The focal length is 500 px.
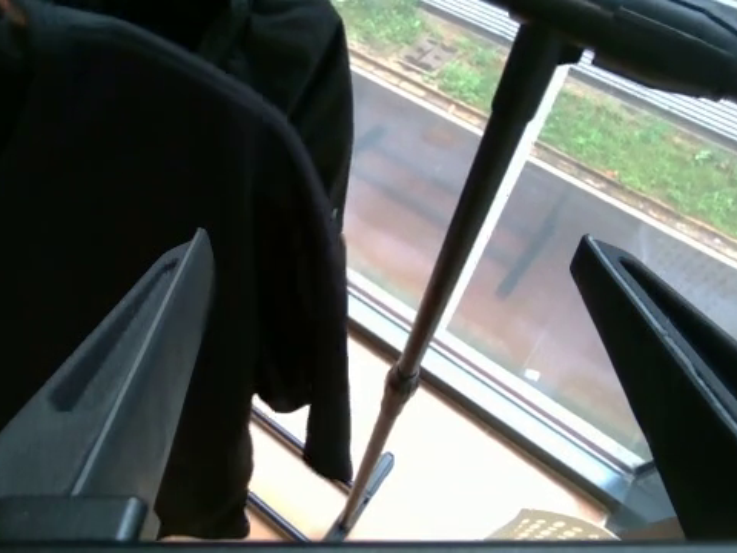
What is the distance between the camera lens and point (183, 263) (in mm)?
130

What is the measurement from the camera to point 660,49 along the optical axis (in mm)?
161

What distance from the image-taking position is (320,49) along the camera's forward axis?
43.1 cm

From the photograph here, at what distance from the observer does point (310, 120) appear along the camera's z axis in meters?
0.474

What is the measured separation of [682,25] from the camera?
0.509ft

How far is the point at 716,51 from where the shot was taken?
15.4cm

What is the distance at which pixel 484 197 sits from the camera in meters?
0.253
